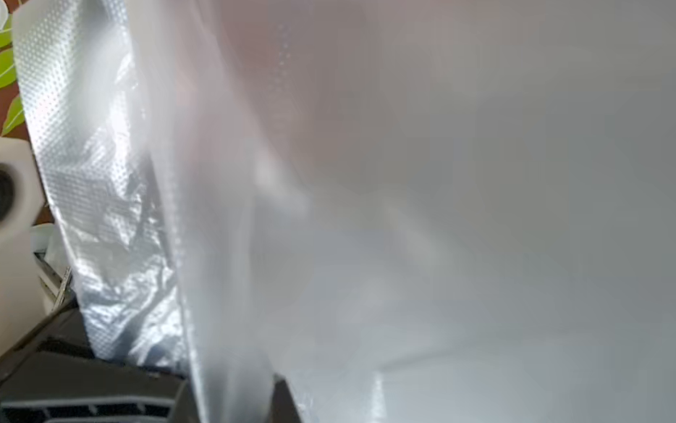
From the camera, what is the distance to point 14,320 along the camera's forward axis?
0.545ft

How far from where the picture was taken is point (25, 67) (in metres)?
0.138

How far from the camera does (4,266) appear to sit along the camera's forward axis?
0.521 ft

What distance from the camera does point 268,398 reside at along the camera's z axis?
0.089 m

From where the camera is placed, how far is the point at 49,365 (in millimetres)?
152

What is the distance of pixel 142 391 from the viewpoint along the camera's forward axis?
145 millimetres

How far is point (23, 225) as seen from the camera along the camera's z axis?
0.501 feet

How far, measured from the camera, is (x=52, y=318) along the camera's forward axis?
176 millimetres

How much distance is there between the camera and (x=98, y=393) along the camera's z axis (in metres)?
0.143
